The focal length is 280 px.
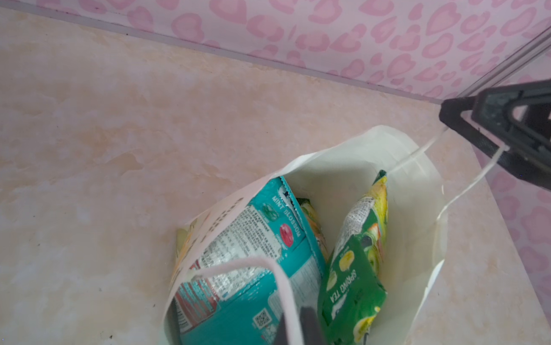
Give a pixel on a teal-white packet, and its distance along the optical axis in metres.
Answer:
[226, 326], 0.225 metres

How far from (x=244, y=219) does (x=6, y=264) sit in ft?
0.899

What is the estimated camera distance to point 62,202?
0.361 meters

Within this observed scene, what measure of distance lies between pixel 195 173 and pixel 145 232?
101 millimetres

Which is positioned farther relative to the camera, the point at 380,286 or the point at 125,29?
the point at 125,29

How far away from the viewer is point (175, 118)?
458 millimetres

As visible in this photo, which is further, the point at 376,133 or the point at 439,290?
the point at 439,290

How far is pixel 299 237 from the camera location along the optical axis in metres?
0.244

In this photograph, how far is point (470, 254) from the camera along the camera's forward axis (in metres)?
0.589

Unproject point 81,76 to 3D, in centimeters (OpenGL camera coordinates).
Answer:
(-27.9, 13.0, -43.0)

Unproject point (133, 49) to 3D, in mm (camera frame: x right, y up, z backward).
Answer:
(-231, 188, -478)

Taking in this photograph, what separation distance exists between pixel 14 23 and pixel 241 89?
1.076 feet

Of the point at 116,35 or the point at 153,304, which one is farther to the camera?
the point at 116,35

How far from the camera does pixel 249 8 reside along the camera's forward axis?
50.7 centimetres

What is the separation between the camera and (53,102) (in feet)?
1.317

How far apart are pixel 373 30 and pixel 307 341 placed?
24.74 inches

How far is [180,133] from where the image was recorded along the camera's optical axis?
451 millimetres

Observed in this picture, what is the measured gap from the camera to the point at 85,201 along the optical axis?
370mm
